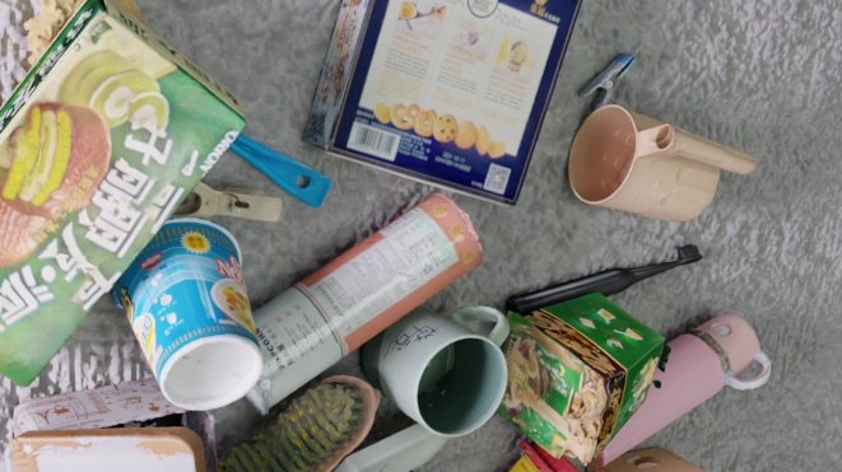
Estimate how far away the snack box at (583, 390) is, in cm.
101.1
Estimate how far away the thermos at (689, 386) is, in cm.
109.2
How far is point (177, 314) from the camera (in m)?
0.759
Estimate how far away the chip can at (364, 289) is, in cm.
90.3
